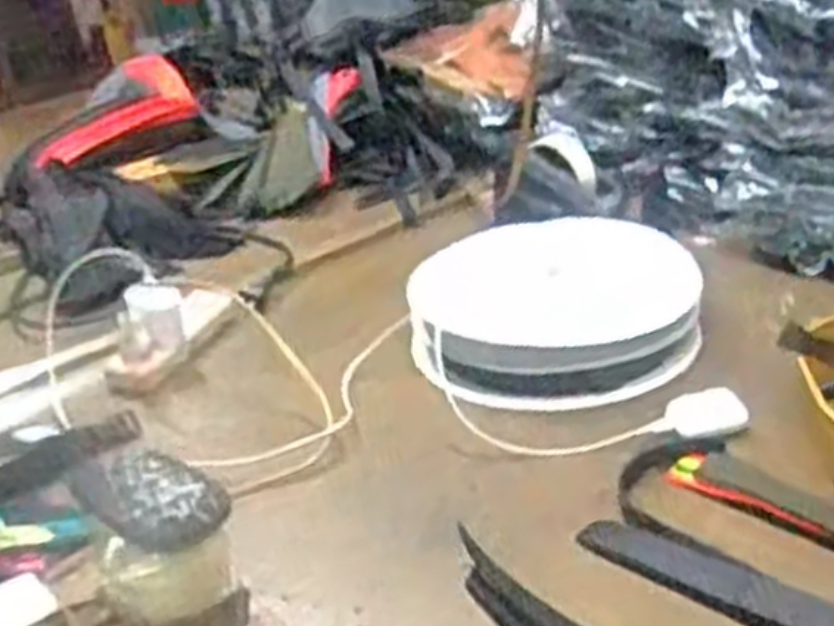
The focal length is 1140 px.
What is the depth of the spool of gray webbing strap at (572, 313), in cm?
101.7
